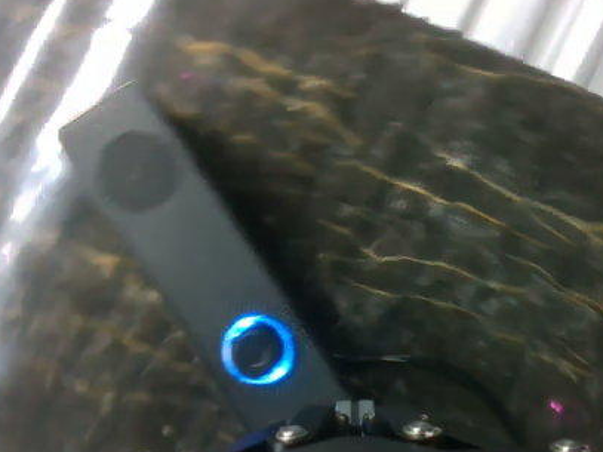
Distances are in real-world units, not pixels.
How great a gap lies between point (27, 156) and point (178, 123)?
0.319 ft

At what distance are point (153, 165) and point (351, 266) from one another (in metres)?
0.129

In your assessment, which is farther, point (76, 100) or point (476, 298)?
point (76, 100)

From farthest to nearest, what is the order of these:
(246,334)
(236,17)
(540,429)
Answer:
(236,17)
(540,429)
(246,334)

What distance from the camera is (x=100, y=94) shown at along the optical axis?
430mm

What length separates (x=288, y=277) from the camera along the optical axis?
0.412m

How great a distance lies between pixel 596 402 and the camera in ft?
1.258

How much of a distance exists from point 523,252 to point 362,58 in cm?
15.2

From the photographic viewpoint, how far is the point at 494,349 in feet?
1.287

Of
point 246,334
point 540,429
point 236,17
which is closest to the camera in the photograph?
point 246,334

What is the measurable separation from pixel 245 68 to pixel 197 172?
89 millimetres

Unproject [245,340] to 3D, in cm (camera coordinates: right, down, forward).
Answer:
(-2.9, 5.9, 35.2)

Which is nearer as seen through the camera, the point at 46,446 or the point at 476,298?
the point at 476,298

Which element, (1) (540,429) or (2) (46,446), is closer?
(1) (540,429)

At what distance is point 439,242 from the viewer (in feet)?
1.304

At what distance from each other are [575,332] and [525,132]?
123 millimetres

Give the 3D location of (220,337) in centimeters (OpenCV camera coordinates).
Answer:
(-4.3, 5.9, 36.1)

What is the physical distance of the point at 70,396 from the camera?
434 mm

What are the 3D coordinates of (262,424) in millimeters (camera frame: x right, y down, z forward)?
(-20, 105, 358)

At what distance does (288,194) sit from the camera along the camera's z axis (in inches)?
16.21

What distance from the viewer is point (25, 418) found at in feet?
1.438

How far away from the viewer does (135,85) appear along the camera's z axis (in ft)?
1.211

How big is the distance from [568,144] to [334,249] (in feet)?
0.504
